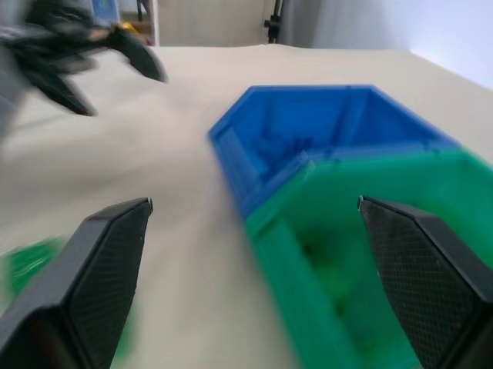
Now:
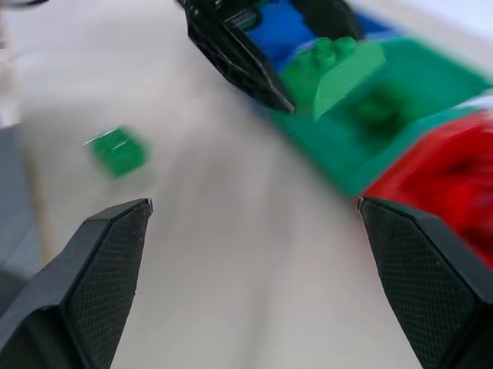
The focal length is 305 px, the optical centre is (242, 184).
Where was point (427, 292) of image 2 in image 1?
on the gripper
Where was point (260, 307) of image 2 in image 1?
out of view
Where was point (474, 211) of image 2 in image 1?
out of view
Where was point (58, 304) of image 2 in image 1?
on the gripper
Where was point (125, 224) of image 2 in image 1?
on the gripper
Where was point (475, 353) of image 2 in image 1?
on the gripper
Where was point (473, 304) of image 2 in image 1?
on the gripper
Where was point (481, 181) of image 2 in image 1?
out of view
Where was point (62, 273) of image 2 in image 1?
on the gripper
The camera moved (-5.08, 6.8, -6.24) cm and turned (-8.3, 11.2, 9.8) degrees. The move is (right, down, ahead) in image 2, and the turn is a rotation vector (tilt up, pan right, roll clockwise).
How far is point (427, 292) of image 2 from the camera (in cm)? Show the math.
Match in image 1: it moves with the camera, so can't triangulate
Depth by eye ≈ 6.7 cm
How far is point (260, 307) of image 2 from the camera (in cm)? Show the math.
Match in image 1: out of view, so can't triangulate
Depth by eye ≈ 18.7 cm
